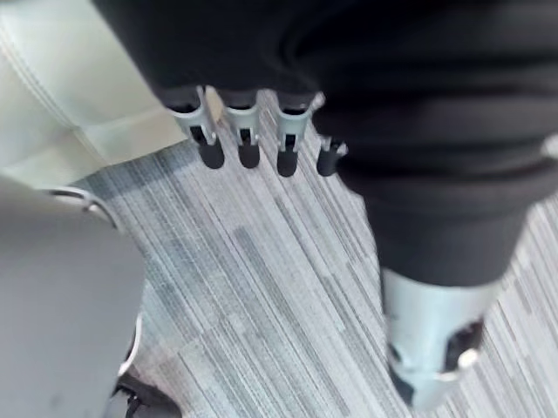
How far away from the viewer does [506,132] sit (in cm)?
6.5

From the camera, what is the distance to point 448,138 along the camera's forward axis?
6.9cm

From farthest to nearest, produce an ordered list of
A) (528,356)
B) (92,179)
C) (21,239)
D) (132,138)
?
(528,356) > (92,179) > (132,138) > (21,239)

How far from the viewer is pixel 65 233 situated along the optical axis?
6.01 inches

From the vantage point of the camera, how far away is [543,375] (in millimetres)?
839

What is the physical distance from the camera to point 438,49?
62mm

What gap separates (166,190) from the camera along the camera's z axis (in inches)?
20.68

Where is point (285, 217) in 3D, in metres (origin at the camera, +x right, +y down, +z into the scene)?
(0.002, -0.001, 0.604)

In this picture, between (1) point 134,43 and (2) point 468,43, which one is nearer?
(2) point 468,43

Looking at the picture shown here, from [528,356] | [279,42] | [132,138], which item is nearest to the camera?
[279,42]

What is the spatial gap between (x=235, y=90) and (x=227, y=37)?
0.03 metres

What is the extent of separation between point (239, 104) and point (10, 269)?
0.13 m

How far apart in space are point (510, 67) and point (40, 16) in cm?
26.5

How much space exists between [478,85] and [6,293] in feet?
0.62

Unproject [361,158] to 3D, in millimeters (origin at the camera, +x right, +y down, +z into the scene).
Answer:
(26, -20, 88)

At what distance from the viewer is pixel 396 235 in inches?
3.38

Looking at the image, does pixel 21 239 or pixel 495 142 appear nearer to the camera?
pixel 495 142

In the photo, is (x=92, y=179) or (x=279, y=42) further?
(x=92, y=179)

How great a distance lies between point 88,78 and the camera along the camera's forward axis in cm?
22.9

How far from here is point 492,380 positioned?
759 mm

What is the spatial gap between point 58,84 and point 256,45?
23.6 cm

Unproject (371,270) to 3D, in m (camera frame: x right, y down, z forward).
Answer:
(0.223, 0.134, 0.665)

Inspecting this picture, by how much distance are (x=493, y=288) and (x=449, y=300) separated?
14 millimetres
